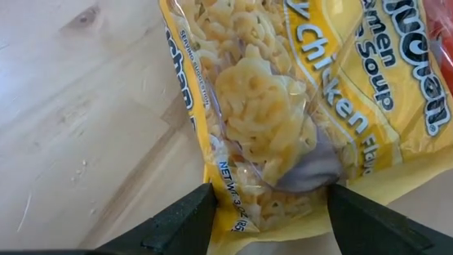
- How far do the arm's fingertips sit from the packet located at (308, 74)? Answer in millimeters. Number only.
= 50
